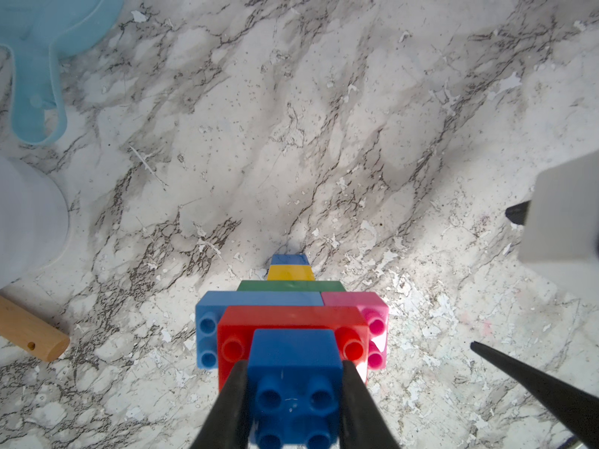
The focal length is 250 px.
Q1. Suppose the wooden handle and the dark-blue brick at (295, 393) swapped spots. In the image, which side of the wooden handle would the dark-blue brick at (295, 393) then be on: right or left?
a: right b: left
A1. b

Q2. If the image were rotated 180 degrees in its own plane, which side of the wooden handle would the dark-blue brick at (295, 393) be on, right or left?
a: right b: left
A2. b

Q3. Suppose a sound pulse were emitted from the camera. Which would it hit sooner, the wooden handle or the dark-blue brick at (295, 393)?
a: the dark-blue brick b: the wooden handle
A3. a

Q4. If the wooden handle were moved to exactly where the dark-blue brick at (295, 393) is, would it look smaller in the photo?
a: no b: yes
A4. a

